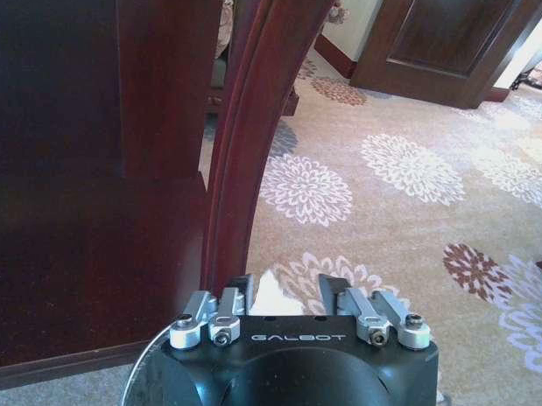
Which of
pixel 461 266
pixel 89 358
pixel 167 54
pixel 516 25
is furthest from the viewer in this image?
pixel 516 25

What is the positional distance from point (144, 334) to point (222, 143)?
35.9cm

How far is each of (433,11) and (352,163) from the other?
993 mm

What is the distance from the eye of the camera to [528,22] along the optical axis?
1.774 meters

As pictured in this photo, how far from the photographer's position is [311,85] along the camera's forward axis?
1.707m

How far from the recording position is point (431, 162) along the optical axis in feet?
4.733

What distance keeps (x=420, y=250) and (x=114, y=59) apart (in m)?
0.921

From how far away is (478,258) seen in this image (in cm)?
105.4

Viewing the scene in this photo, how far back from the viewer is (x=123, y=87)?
0.675 m

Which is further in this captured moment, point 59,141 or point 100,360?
point 59,141

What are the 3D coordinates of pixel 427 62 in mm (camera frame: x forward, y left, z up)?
(1826, -836, 751)

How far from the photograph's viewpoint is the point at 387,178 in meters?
1.252

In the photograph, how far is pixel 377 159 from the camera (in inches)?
52.57

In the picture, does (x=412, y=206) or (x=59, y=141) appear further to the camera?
(x=412, y=206)

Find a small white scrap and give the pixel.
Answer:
(271, 292)

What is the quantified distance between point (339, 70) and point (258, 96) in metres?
1.741

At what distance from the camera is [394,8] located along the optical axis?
162.1 centimetres

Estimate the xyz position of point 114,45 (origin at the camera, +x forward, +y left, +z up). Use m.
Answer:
(0.619, 0.284, 0.287)
